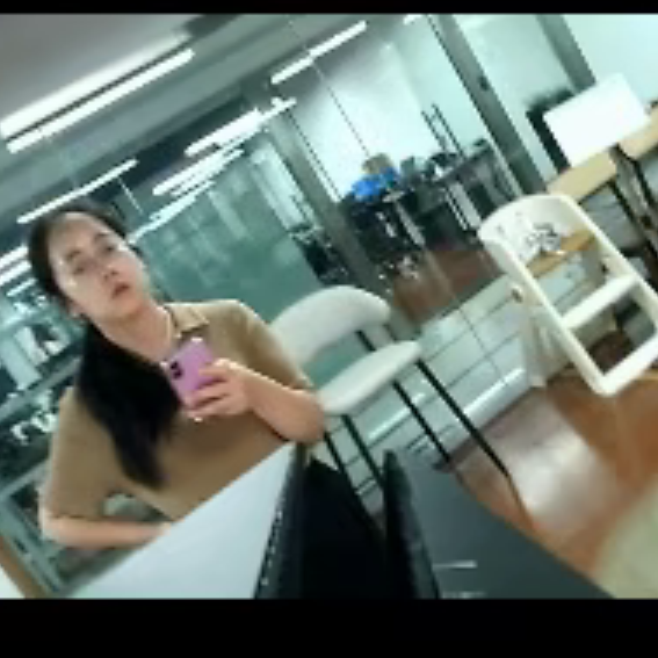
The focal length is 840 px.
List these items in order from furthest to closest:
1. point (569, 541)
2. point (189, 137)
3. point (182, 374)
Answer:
1. point (189, 137)
2. point (569, 541)
3. point (182, 374)

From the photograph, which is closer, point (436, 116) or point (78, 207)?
point (78, 207)

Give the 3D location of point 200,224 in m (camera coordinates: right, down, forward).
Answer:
(-0.628, -0.510, 4.066)

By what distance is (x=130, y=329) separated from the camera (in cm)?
137.3

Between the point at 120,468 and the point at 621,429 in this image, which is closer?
the point at 120,468

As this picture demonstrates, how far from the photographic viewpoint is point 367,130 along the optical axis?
4.321 meters

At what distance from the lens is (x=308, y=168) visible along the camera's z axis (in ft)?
13.737

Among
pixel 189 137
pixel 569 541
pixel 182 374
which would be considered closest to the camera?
pixel 182 374

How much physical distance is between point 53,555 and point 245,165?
200.3 centimetres

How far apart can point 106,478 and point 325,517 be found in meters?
0.391

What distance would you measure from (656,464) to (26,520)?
247.3 centimetres

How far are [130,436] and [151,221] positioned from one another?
2753 millimetres

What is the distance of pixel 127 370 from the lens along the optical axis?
1.408 m

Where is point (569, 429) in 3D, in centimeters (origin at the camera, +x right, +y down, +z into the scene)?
(103.9, 43.7, 362.3)

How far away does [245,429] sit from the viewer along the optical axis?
141.5 cm

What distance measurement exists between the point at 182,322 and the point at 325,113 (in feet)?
10.045

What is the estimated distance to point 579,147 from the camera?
338.5 centimetres

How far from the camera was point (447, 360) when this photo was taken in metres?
4.367

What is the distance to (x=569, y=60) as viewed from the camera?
4535 mm

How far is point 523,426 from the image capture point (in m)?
3.922

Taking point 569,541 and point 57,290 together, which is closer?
point 57,290

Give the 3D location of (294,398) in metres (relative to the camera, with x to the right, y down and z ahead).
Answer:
(-0.058, 0.116, 1.385)

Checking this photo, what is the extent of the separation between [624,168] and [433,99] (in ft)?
3.626
